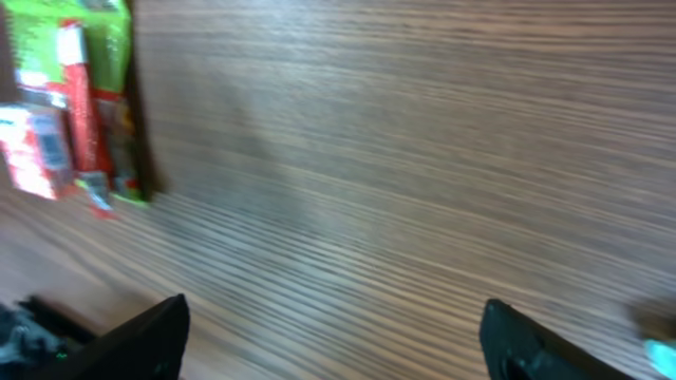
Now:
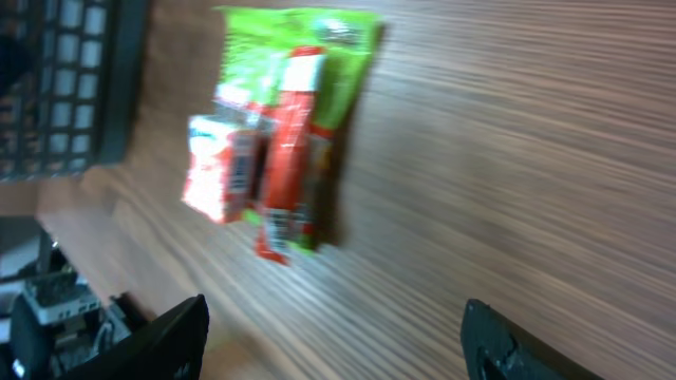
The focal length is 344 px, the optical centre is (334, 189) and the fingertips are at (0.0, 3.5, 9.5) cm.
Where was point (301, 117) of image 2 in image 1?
[82, 88]
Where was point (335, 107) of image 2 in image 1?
[114, 70]
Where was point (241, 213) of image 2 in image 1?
[74, 185]
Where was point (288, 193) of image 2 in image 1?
[96, 157]
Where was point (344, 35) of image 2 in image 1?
[100, 2]
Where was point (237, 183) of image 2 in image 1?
[50, 159]
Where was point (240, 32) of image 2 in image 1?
[16, 13]
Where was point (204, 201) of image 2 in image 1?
[32, 183]
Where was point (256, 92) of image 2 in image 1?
[48, 71]
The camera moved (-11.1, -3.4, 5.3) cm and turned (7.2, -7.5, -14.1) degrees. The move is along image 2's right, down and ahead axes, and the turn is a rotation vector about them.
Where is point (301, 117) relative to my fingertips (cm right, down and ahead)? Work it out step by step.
Same point in image 1: (82, 88)
Lens distortion: small
Corrected for the turn = (82, 88) rotated by (-7.2, 7.5, 14.1) degrees = (175, 93)
Shift in x = 175 - 301 = -126 px
Pixels from centre = 175 - 334 = -159 px
Depth = (focal length * move right - pixels from centre * move ahead) / shift = (344 * (-11.1) - (-159) * 5.3) / (-126) = (-3818.4 - (-842.7)) / (-126) = -2975.7 / (-126) = 23.6 cm
Right of the camera = (x - centre x) * depth / focal length = (301 - 334) * 23.6 / 344 = -2.3 cm
Down from the camera = (y - centre y) * depth / focal length = (117 - 189) * 23.6 / 344 = -4.9 cm
From the fingertips = (right, down, depth) - fingertips = (-2.3, -4.9, 23.6) - (0.0, 3.5, 9.5) = (-2.3, -8.4, 14.1) cm
Is that point where the fingertips would close? no
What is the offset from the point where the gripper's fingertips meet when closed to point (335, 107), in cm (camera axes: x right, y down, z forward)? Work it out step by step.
Same point in image 1: (114, 70)
Lens distortion: small
Corrected for the turn = (114, 70) rotated by (-7.2, 7.5, 14.1) degrees = (206, 83)
Shift in x = 206 - 335 = -129 px
Pixels from centre = 206 - 334 = -128 px
Depth = (focal length * move right - pixels from centre * move ahead) / shift = (344 * (-11.1) - (-128) * 5.3) / (-129) = (-3818.4 - (-678.4)) / (-129) = -3140 / (-129) = 24.3 cm
Right of the camera = (x - centre x) * depth / focal length = (335 - 334) * 24.3 / 344 = 0.1 cm
Down from the camera = (y - centre y) * depth / focal length = (107 - 189) * 24.3 / 344 = -5.8 cm
From the fingertips = (right, down, depth) - fingertips = (0.1, -5.8, 24.3) - (0.0, 3.5, 9.5) = (0.1, -9.3, 14.8) cm
Is that point where the fingertips would close? no
